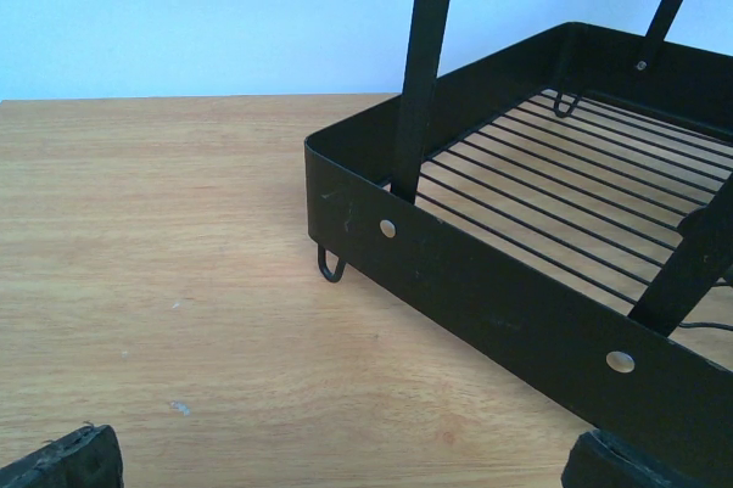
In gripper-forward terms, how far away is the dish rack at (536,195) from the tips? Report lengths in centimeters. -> The dish rack at (536,195): 23.7 centimeters.
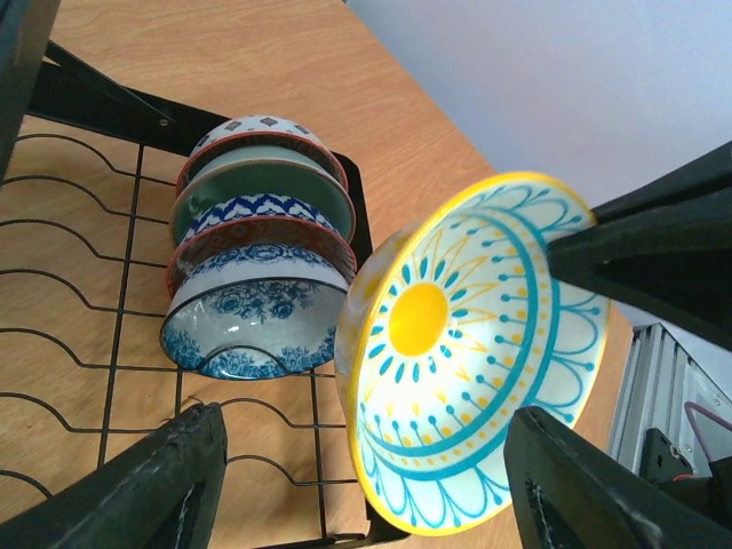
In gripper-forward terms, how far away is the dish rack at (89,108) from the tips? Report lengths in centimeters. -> The dish rack at (89,108): 24.7 centimeters.
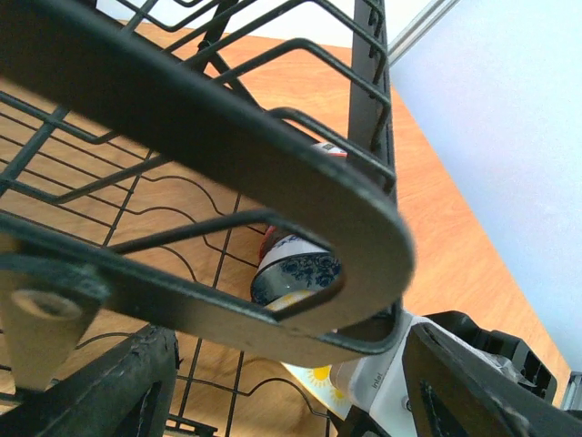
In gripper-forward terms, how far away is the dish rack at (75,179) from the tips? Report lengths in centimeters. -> The dish rack at (75,179): 18.6 centimeters.
